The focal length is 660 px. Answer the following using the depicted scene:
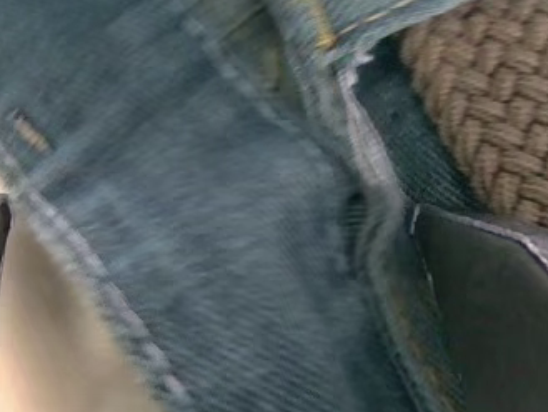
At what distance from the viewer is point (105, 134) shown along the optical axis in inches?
3.88

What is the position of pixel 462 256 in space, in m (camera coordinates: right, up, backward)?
(0.023, -0.006, -0.087)

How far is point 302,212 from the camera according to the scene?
10.0 cm

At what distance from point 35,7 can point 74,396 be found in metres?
0.06

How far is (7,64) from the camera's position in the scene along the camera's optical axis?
0.332ft

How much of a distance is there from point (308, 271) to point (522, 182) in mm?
33

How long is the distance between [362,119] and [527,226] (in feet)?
0.10

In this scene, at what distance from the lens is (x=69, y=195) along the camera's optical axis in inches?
3.75

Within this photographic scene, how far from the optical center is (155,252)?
94 mm

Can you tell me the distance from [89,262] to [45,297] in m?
0.01

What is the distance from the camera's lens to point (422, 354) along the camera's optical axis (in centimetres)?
10.4

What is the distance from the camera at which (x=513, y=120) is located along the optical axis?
9.7 cm

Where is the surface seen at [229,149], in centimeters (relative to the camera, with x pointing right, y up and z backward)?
(-0.7, 0.9, -10.1)

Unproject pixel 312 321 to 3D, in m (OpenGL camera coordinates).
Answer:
(0.005, -0.016, -0.098)

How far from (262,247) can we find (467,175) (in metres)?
0.03

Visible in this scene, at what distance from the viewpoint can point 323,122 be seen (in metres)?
0.10

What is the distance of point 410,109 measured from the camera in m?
0.10

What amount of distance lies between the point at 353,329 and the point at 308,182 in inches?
0.88
